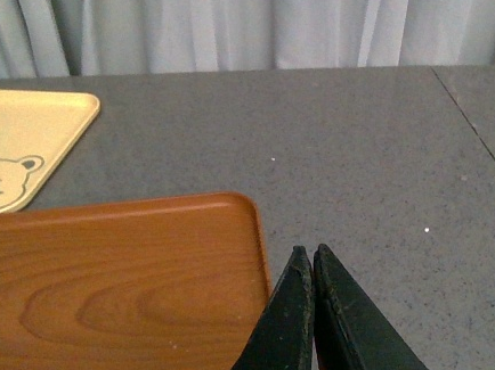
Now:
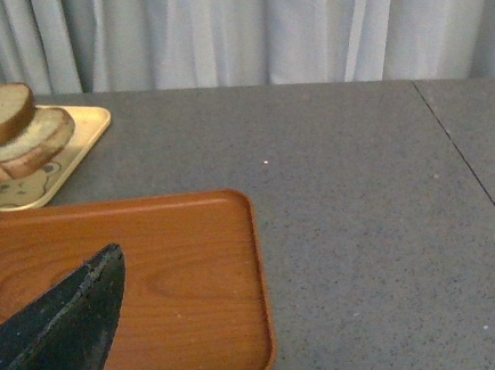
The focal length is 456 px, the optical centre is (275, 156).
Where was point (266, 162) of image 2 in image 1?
[273, 159]
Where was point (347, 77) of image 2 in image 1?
[360, 62]
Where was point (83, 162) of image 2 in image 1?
[69, 156]
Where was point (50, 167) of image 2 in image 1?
[32, 163]
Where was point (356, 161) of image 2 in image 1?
[373, 158]
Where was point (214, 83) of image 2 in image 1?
[215, 66]
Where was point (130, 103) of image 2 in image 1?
[122, 88]
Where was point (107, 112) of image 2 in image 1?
[96, 98]
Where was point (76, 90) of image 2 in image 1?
[63, 73]
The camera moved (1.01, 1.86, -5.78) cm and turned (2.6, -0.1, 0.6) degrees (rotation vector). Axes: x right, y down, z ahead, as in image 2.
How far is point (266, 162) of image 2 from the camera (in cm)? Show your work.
Same point in image 1: (273, 159)
Lens distortion: small
Corrected for the turn = (273, 159) rotated by (-2.6, 0.1, -0.6) degrees = (274, 180)
Shift in y = 180 - 162 = 18 px
Pixels from centre = 180 - 156 = 24 px
Depth = (focal length * move down - pixels from centre * move ahead) / shift = (456 * 1.86 - 24 * (-5.78)) / 18 = (848.16 - (-138.72)) / 18 = 986.88 / 18 = 54.8 cm
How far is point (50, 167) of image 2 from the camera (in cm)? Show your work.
Same point in image 1: (32, 163)
Lens distortion: small
Corrected for the turn = (32, 163) rotated by (-2.6, 0.1, -0.6) degrees = (33, 186)
Shift in y = 186 - 167 = 19 px
Pixels from centre = 186 - 156 = 30 px
Depth = (focal length * move down - pixels from centre * move ahead) / shift = (456 * 1.86 - 30 * (-5.78)) / 19 = (848.16 - (-173.4)) / 19 = 1021.56 / 19 = 53.8 cm
